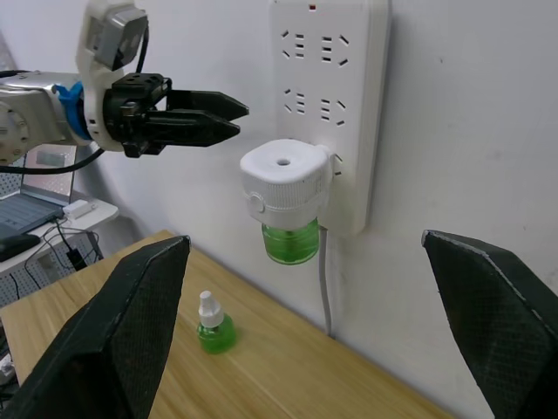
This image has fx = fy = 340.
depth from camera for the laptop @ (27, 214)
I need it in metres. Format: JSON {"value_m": 0.881}
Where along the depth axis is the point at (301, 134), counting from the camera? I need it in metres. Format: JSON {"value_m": 0.276}
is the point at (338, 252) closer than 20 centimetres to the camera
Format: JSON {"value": false}
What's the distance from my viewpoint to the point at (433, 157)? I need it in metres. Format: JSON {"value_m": 0.231}
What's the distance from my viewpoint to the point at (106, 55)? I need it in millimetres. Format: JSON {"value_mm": 241}
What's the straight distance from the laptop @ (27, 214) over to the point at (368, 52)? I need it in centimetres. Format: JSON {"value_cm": 98.9}
